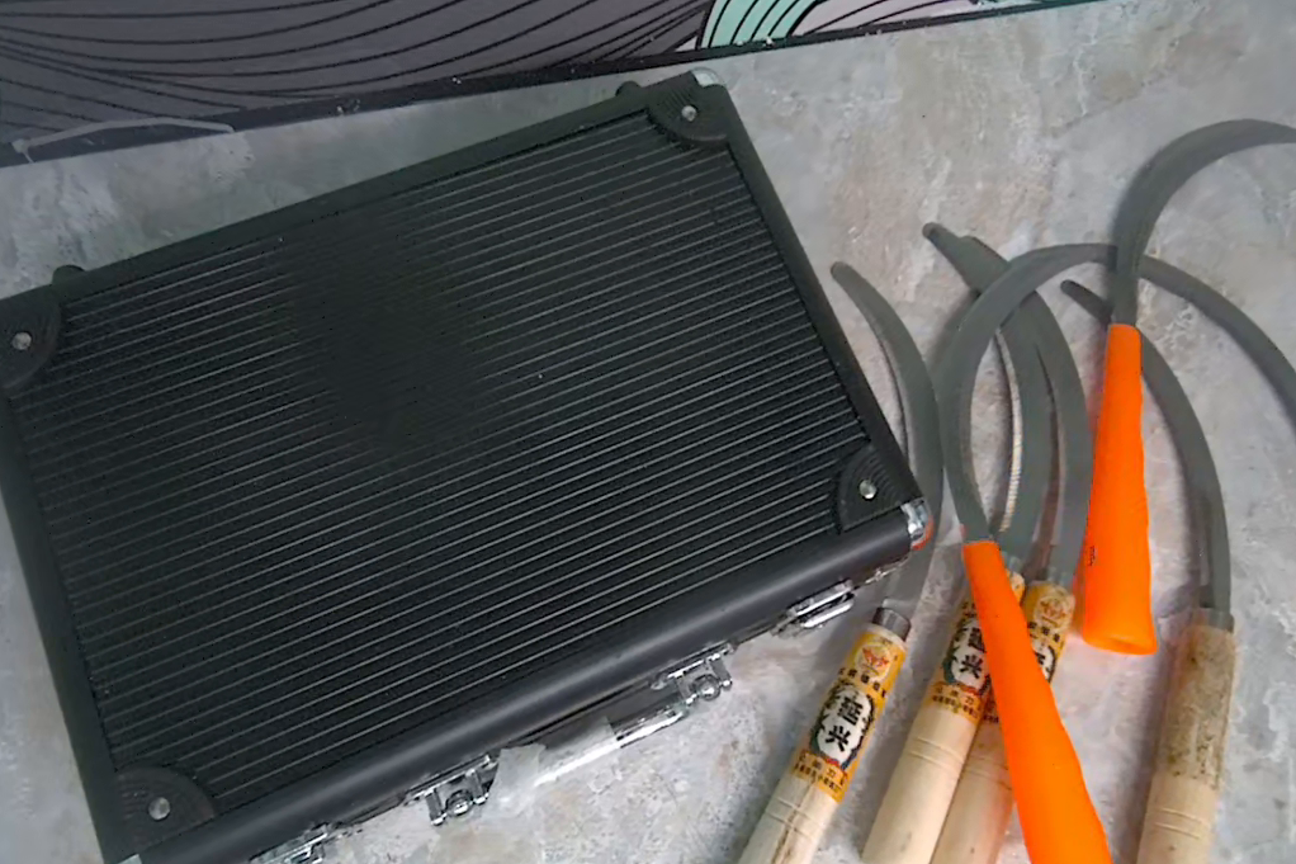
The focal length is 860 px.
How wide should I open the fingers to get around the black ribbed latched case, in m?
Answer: Approx. 0.203 metres.
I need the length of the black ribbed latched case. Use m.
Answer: Approx. 0.291 metres.
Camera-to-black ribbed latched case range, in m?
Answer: Approx. 0.304 metres.
